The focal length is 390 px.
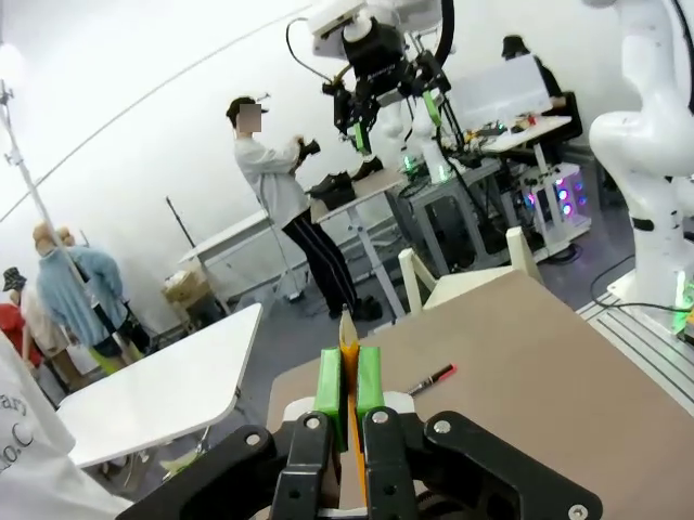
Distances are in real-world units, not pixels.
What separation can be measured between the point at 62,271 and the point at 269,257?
223.0 centimetres

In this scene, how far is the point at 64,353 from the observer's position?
115.36 inches

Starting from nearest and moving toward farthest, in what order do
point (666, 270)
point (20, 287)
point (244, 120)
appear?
1. point (666, 270)
2. point (244, 120)
3. point (20, 287)

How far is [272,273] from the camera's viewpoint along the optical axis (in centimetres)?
410.3

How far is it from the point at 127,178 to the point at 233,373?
3.66 meters

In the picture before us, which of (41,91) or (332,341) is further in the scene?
(41,91)

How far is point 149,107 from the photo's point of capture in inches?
136.83

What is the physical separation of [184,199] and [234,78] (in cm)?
136.1

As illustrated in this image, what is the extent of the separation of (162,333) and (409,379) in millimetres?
4417

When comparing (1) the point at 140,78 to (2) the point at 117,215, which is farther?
(2) the point at 117,215

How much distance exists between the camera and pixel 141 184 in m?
3.73

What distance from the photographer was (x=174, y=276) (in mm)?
3706

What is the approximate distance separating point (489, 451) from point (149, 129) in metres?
4.34

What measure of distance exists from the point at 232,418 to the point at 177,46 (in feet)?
11.61

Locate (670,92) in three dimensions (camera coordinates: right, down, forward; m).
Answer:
(0.531, -0.294, 0.447)

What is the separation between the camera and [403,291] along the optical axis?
2.95m

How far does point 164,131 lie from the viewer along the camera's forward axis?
141.09 inches

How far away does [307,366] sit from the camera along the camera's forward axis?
84.1cm

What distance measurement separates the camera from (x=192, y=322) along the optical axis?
12.516ft

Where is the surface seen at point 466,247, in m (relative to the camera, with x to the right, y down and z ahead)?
(0.845, -0.161, 2.783)

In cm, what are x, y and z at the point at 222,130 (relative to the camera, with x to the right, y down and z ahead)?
(-129.3, -140.6, 366.5)

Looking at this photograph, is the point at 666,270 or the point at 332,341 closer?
the point at 666,270

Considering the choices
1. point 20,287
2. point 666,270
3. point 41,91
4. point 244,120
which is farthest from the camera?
point 41,91
